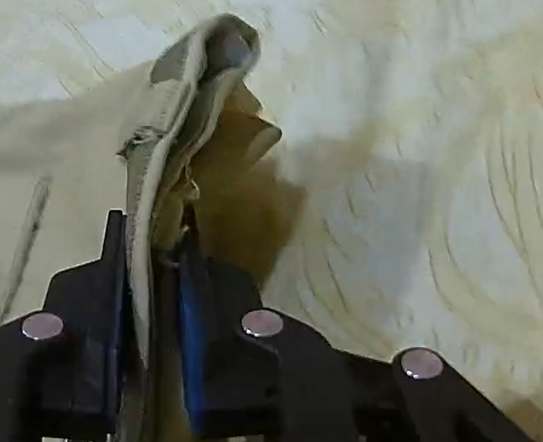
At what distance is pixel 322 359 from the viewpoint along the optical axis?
0.08m

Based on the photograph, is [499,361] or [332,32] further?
[332,32]

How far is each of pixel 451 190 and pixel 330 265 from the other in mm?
36

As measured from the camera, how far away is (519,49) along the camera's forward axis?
0.441 feet

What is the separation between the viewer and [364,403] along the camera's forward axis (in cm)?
7.9

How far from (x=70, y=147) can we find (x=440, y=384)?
0.604 ft

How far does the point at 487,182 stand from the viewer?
125 millimetres

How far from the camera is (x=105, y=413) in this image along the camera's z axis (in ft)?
0.23

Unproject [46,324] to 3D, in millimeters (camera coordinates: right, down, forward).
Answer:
(-37, 19, 81)

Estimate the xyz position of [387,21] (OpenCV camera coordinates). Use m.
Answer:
(0.042, -0.066, 0.166)

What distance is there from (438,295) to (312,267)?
3.6 cm

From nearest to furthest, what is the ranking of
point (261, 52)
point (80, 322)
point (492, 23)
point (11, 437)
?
point (11, 437)
point (80, 322)
point (492, 23)
point (261, 52)

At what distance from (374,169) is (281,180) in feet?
0.10

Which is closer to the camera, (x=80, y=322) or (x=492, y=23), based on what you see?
(x=80, y=322)

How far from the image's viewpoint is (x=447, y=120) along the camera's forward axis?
0.14m

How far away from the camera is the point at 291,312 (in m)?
0.14

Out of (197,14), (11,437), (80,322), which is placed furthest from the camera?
(197,14)

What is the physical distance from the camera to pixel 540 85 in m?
0.13

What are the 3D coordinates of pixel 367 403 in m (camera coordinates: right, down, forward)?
(0.016, 0.030, 0.079)

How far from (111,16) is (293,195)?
7.79 inches

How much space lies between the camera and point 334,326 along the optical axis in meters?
0.13

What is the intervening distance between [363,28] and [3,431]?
6.37 inches

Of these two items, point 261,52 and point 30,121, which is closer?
point 261,52
